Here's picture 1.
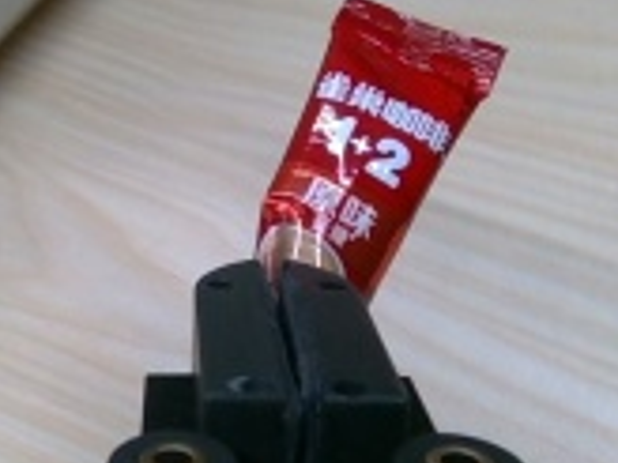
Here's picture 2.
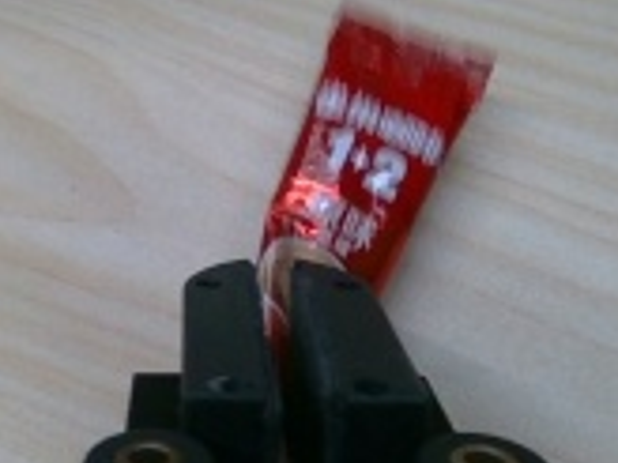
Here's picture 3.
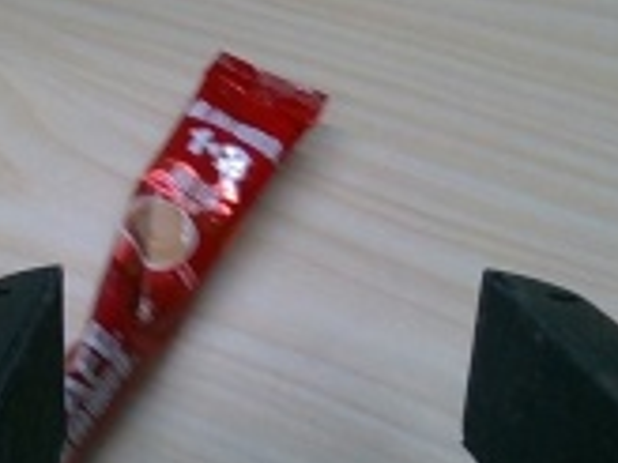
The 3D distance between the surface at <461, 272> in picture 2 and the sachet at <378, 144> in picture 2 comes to 3.2 centimeters.
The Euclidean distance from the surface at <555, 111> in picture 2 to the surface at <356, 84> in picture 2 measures 5.1 centimeters.
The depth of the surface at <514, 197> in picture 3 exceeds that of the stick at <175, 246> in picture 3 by 3.7 centimeters.
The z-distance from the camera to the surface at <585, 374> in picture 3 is 8.2 centimeters.
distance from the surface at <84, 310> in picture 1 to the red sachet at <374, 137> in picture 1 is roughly 10.1 centimeters
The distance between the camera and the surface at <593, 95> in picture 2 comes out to 15.8 centimeters.
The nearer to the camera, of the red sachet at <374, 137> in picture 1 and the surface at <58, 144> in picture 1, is the red sachet at <374, 137> in picture 1.
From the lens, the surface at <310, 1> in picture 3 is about 22.3 centimeters away.
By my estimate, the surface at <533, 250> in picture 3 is 18.2 centimeters from the camera.
